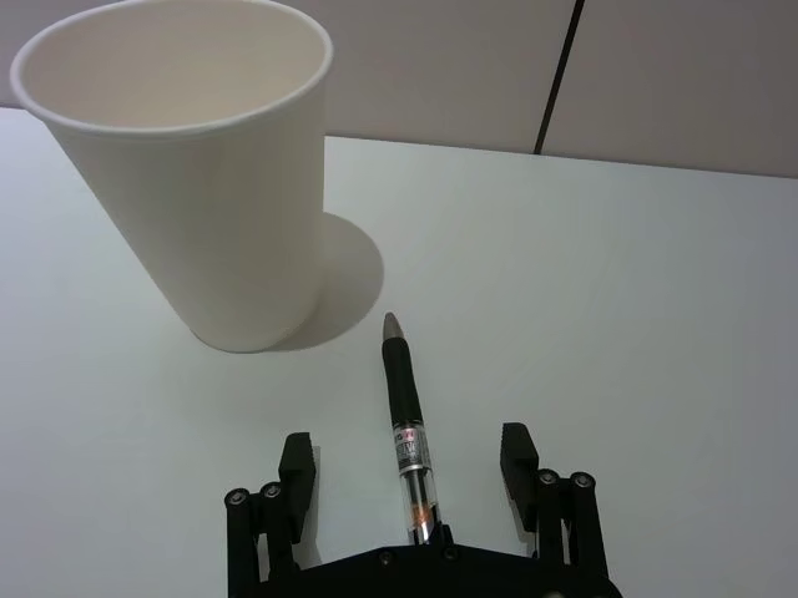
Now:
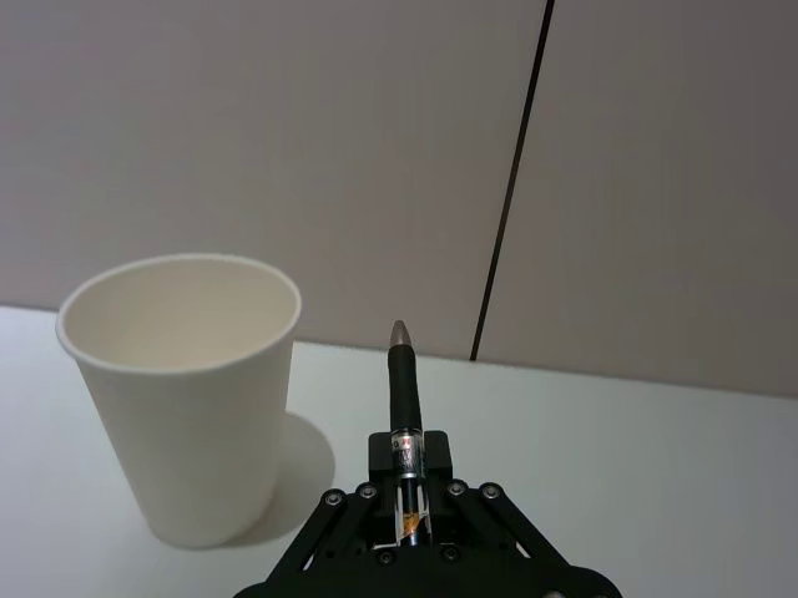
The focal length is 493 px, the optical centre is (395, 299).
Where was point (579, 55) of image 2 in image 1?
out of view
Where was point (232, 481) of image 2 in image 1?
[268, 278]
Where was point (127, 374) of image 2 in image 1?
[108, 139]
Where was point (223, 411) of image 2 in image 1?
[243, 191]
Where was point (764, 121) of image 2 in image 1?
out of view
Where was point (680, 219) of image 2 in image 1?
out of view
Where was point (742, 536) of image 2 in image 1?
out of view
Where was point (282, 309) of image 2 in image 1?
[306, 60]
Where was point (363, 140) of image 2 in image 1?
out of view
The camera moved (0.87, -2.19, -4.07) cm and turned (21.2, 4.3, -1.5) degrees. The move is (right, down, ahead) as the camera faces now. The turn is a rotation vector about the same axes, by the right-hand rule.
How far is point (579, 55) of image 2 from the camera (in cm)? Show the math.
In image 1: out of view, so can't triangulate
Depth by eye ~ 26.7 cm
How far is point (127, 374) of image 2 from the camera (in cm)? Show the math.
In image 1: (108, 139)
Lens distortion: small
Corrected for the turn = (108, 139) rotated by (-21.2, -4.3, 1.5) degrees = (75, 316)
Shift in y = 316 - 374 = -58 px
Pixels from centre = 316 - 299 = 17 px
Depth = (focal length * move down - pixels from centre * move ahead) / shift = (493 * (-2.19) - 17 * (-4.07)) / (-58) = (-1079.67 - (-69.19)) / (-58) = -1010.48 / (-58) = 17.4 cm
